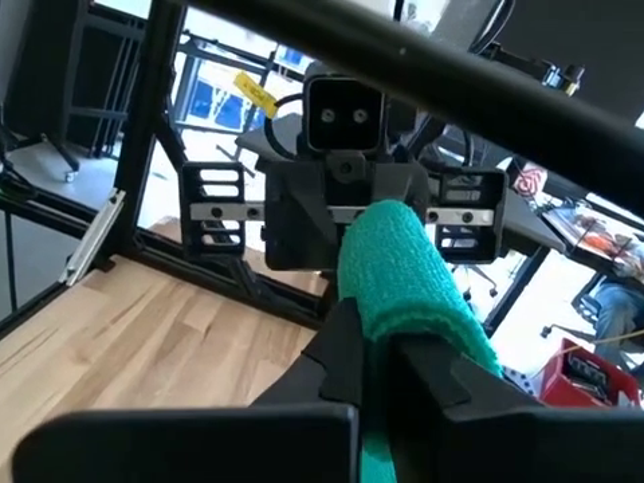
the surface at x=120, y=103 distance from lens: 2.7 meters.
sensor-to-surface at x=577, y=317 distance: 3.1 meters.
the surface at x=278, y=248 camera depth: 0.2 meters.
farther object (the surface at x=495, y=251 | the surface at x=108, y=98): The surface at x=108, y=98.
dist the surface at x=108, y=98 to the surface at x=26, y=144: 0.6 meters.
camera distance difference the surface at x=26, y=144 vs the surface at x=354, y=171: 2.4 meters.
